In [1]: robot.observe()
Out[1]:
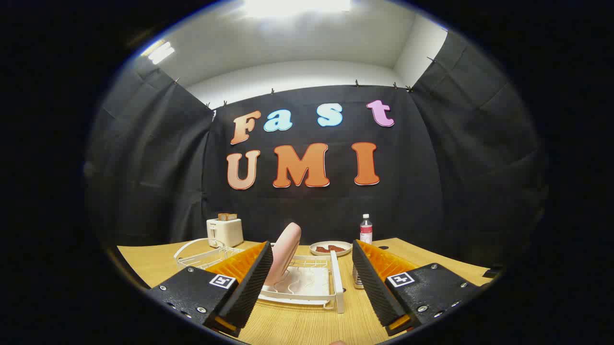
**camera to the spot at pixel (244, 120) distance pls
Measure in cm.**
About 110.1 cm from the camera.

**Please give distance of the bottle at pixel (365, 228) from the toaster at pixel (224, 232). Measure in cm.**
About 65.1 cm, straight-line.

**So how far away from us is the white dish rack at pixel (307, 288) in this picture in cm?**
30.8 cm, roughly.

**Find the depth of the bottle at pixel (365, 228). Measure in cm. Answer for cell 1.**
The camera is 66.0 cm from the bottle at pixel (365, 228).

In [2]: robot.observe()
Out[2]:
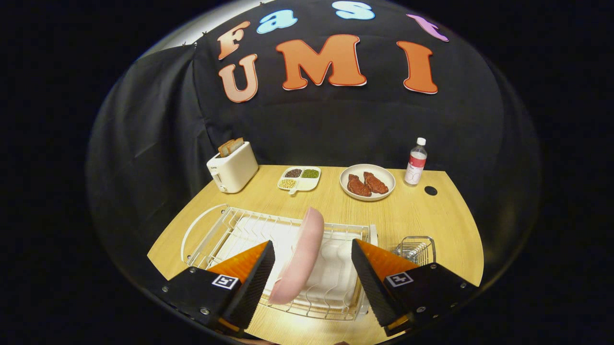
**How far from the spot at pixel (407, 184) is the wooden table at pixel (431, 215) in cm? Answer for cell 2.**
I'd say 17.4 cm.

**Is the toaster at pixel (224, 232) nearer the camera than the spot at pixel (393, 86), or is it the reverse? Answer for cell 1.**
Looks like the toaster at pixel (224, 232).

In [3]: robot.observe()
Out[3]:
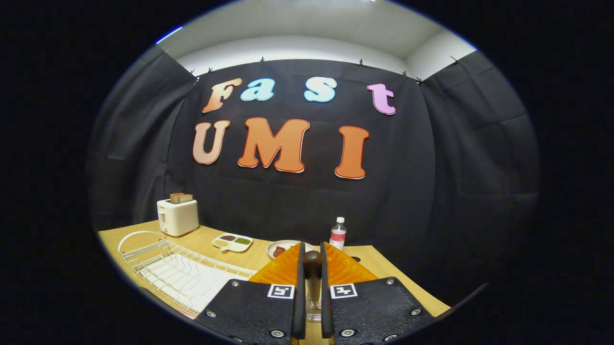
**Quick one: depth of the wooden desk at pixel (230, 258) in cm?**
It's 42.3 cm away.

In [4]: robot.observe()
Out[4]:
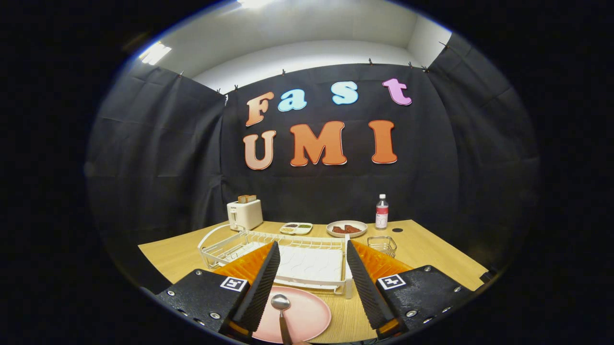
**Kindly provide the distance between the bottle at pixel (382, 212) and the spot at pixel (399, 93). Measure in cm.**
Around 90.1 cm, point to point.

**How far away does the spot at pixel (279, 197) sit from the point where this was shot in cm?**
It's about 100.6 cm away.

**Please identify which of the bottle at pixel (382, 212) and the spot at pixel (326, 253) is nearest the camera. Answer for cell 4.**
It's the spot at pixel (326, 253).

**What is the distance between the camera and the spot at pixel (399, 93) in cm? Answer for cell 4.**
Around 79.5 cm.

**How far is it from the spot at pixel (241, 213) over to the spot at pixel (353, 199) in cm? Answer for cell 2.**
Around 36.6 cm, point to point.

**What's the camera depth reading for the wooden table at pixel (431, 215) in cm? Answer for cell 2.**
Approximately 36.0 cm.

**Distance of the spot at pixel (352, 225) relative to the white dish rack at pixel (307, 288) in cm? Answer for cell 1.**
58.7 cm or so.

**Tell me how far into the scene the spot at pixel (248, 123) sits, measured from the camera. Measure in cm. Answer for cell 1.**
I'd say 109.0 cm.

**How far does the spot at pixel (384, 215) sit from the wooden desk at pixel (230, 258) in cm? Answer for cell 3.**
My estimate is 73.5 cm.

